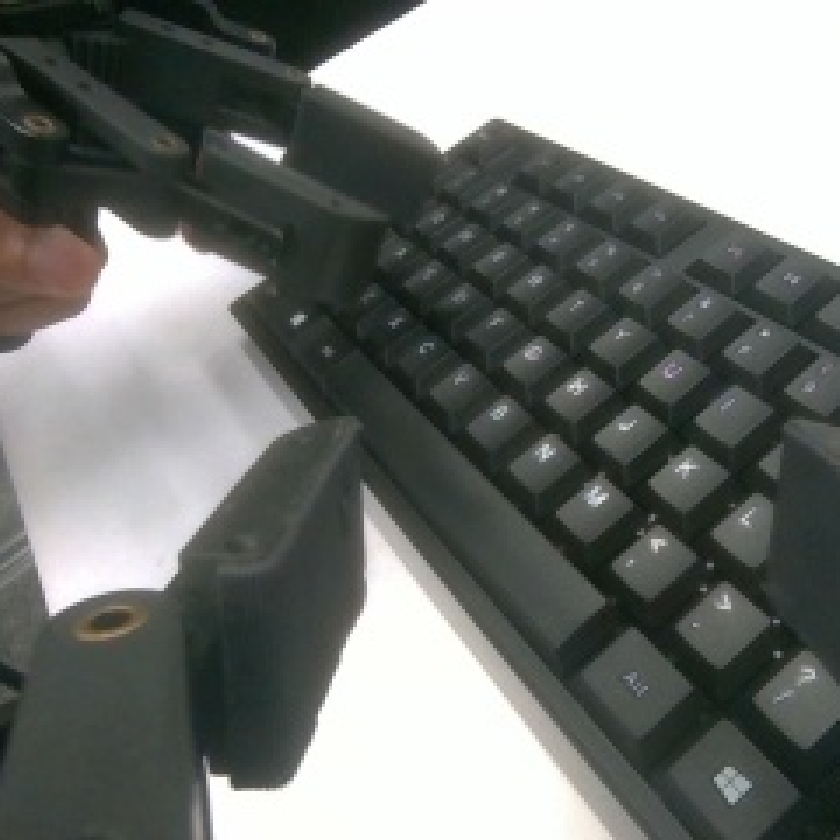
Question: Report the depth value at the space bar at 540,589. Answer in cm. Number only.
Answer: 16.2

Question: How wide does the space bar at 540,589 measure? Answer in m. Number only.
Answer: 0.018

